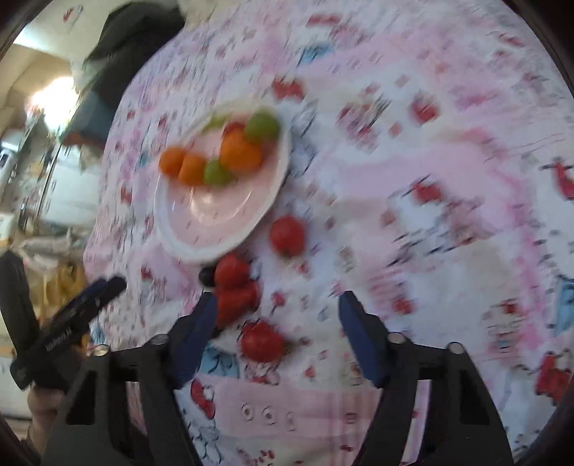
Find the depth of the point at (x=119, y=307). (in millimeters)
Roughly 294 millimeters.
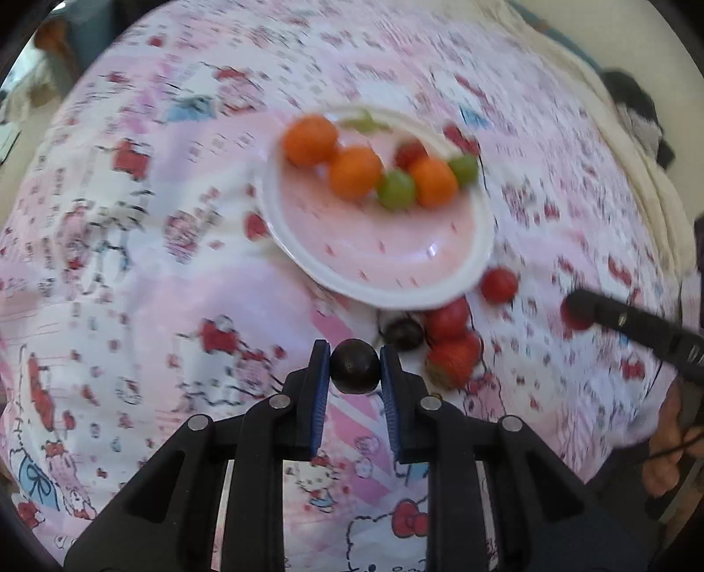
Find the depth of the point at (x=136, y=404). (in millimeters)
Roughly 116 millimeters.
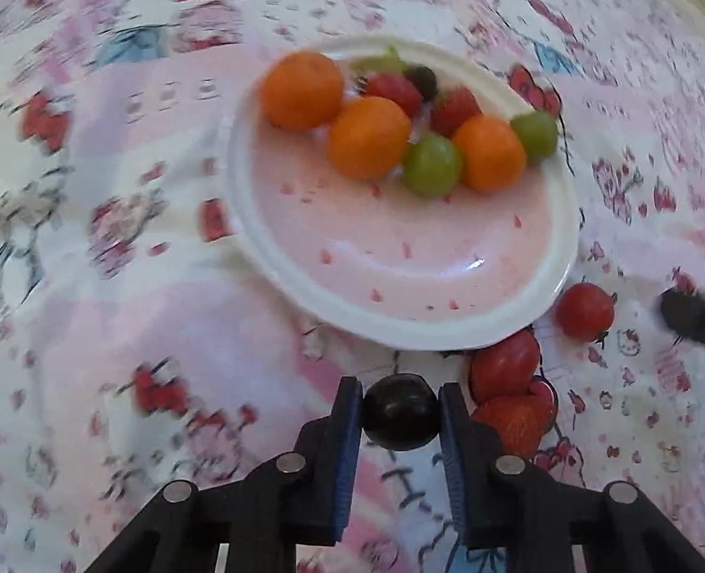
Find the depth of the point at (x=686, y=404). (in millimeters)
Roughly 168 millimeters.
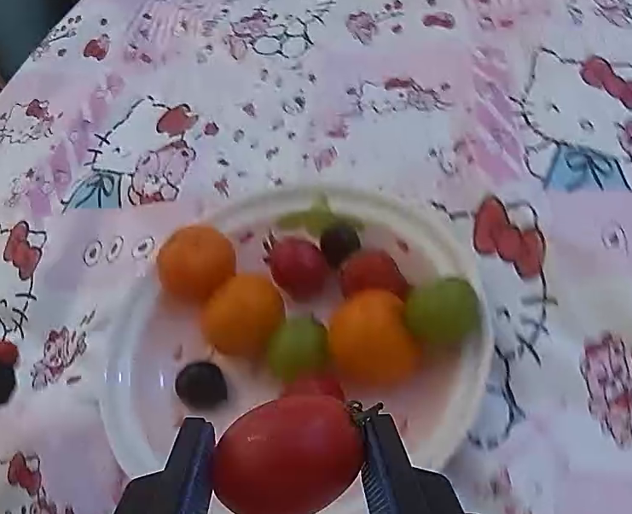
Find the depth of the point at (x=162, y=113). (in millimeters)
Roughly 412 millimeters.
